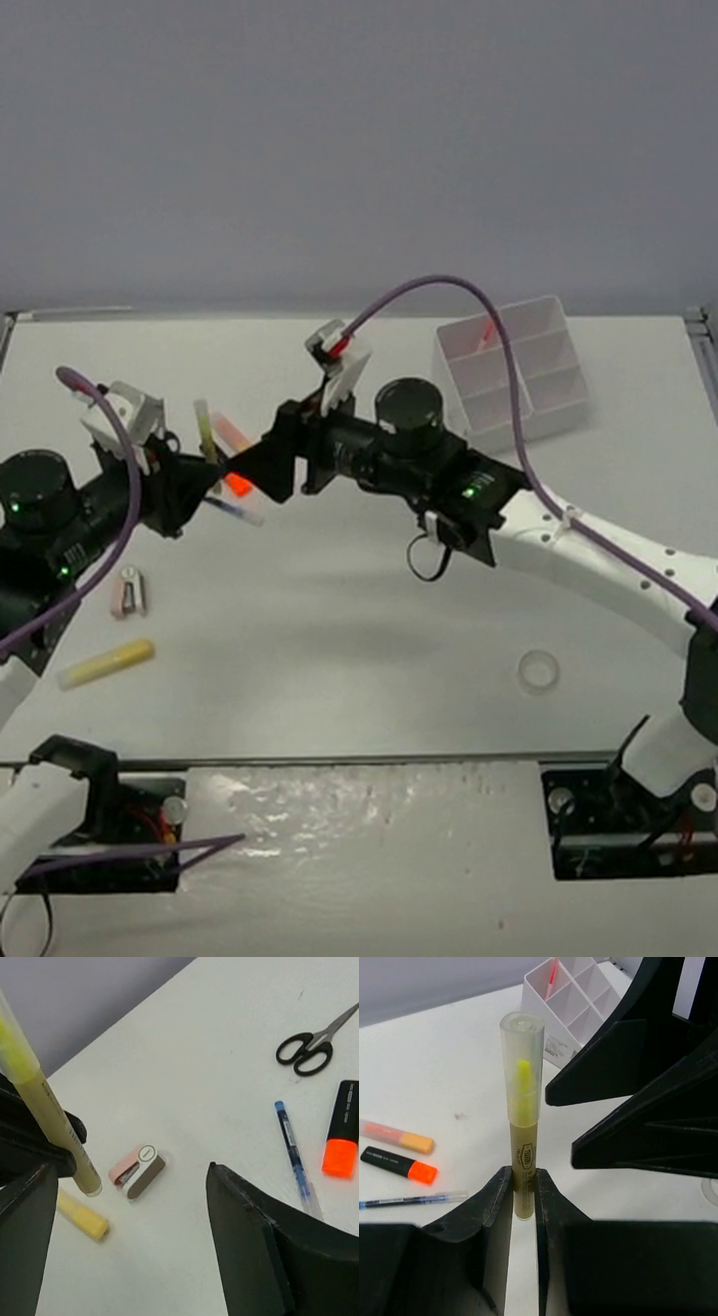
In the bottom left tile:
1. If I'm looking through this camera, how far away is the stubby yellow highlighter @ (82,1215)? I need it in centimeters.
46.3 cm
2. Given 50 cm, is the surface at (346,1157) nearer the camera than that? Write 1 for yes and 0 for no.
1
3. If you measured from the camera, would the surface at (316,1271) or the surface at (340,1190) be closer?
the surface at (316,1271)
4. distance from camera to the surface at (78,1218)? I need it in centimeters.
46.3 cm
